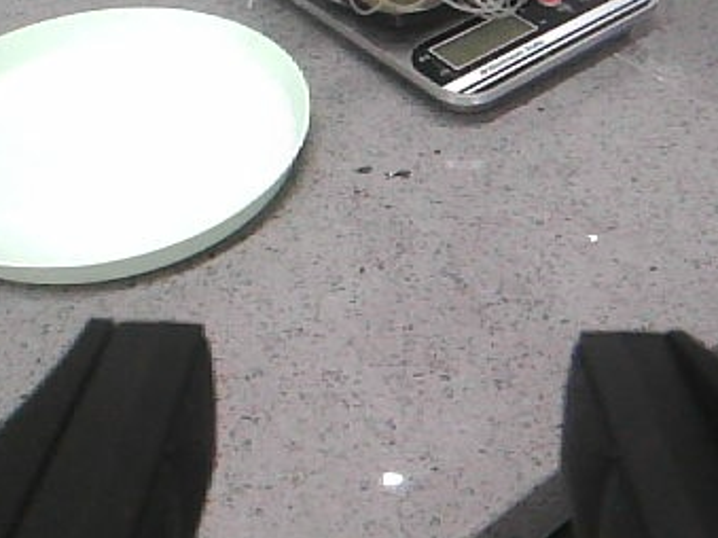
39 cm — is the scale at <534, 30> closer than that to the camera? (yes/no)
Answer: no
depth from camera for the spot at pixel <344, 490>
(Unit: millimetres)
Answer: 347 mm
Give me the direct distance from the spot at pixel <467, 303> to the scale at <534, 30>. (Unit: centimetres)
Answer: 16.7 cm
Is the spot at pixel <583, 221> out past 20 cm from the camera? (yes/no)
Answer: yes
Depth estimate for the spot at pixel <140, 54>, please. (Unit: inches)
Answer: 20.4 in
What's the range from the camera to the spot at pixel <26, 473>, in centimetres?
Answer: 8.8 cm
